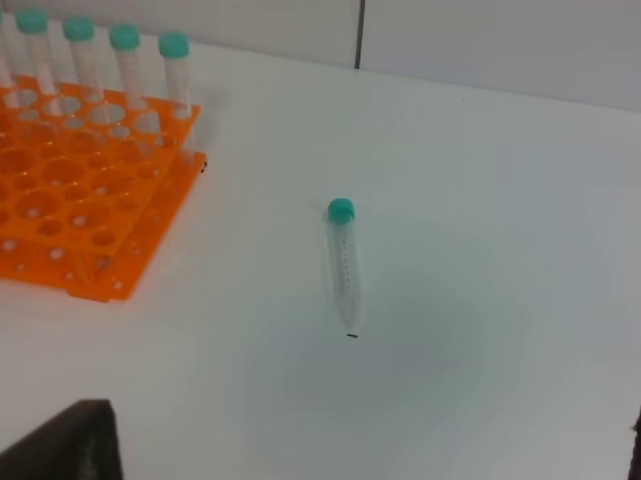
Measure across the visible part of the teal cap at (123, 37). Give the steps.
Real size ~ 1.9 cm
Edges: (109, 40), (137, 35)
Apparent size = sqrt((137 - 109)**2 + (40 - 35)**2) = 28 px
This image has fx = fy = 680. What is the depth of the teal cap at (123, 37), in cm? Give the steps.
Distance = focal length * real size / apparent size = 680 * 1.9 / 28 = 46.1 cm
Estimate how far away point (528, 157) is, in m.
0.630
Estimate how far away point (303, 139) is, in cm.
62.0
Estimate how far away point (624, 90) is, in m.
0.685
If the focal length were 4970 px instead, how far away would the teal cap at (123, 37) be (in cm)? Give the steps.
Distance = focal length * real size / apparent size = 4970 * 1.9 / 28 = 337.2 cm
